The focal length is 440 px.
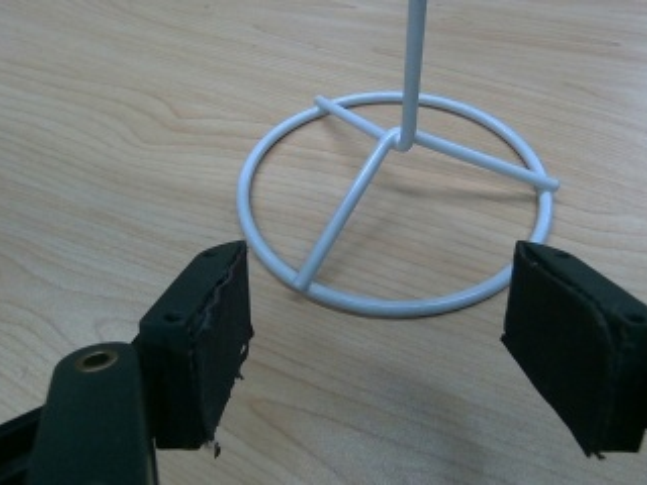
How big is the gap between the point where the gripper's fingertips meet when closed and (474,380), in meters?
0.057

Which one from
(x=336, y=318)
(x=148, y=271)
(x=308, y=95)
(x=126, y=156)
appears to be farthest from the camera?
(x=308, y=95)

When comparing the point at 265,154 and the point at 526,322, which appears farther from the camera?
the point at 265,154

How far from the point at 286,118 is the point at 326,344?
0.439 feet

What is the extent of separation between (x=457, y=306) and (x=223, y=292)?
9.6cm

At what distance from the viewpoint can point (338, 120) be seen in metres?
0.230

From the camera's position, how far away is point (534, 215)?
0.588 feet

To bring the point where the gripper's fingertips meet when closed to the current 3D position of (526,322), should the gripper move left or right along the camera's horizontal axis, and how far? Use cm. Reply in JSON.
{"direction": "right", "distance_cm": 3.0}

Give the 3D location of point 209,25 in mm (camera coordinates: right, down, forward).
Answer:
(-81, -155, 314)

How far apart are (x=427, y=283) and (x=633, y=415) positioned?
0.313 feet

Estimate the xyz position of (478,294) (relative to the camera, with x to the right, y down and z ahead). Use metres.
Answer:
(0.055, 0.018, 0.153)

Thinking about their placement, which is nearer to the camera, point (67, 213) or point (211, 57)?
point (67, 213)

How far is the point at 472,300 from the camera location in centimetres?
15.3

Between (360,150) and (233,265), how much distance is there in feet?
0.449

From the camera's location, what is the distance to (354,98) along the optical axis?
0.770 feet

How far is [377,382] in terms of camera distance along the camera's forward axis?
140 millimetres

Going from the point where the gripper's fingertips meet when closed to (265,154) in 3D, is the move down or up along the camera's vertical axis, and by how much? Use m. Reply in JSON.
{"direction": "up", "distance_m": 0.049}

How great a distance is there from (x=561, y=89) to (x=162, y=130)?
217mm

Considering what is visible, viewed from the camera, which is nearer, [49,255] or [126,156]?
[49,255]

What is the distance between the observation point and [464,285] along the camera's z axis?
16.0 centimetres

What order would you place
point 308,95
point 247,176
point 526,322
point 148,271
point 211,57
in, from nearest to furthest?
point 526,322, point 148,271, point 247,176, point 308,95, point 211,57

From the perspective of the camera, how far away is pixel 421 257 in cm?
17.0

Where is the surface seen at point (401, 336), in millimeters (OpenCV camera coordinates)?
(27, 32, 150)

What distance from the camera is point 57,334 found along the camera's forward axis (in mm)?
162

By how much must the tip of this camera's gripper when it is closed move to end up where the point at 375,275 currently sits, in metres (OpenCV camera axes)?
(0.006, 0.006, 0.055)

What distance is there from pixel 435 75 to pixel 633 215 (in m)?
0.131

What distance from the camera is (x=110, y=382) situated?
0.061 metres
